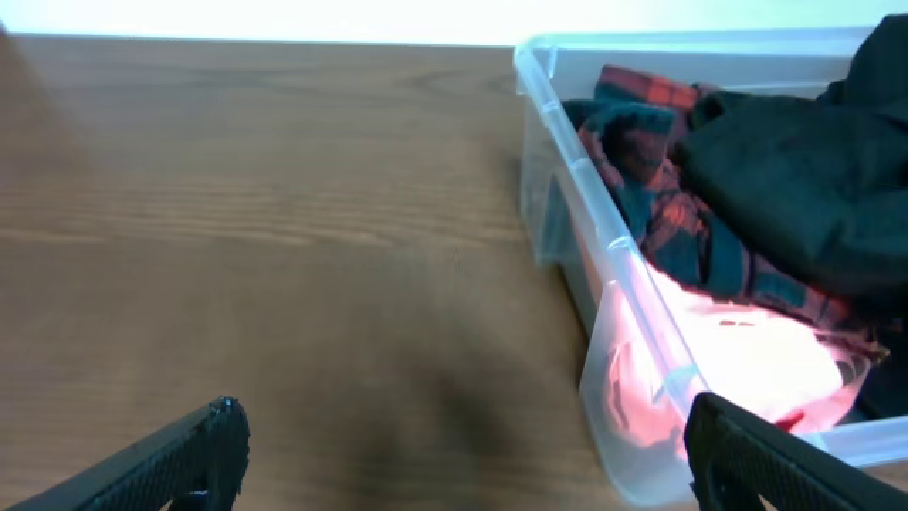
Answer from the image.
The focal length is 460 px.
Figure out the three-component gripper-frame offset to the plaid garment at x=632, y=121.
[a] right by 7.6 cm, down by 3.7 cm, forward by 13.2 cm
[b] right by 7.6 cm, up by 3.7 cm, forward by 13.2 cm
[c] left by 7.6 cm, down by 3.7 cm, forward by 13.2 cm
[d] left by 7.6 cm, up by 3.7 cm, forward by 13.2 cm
[b]
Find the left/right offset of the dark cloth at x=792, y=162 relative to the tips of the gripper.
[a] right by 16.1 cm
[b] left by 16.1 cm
[a]
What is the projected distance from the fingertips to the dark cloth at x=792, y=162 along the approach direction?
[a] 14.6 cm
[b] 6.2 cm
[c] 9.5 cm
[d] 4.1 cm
[a]
